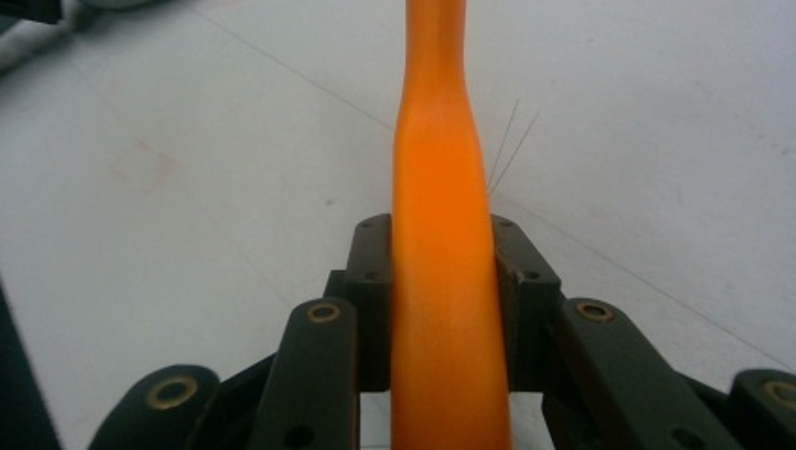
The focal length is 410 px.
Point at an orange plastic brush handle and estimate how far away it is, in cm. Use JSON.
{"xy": [449, 360], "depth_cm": 7.5}
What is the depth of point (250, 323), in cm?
17.4
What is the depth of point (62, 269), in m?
0.219
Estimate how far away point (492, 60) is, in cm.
20.2
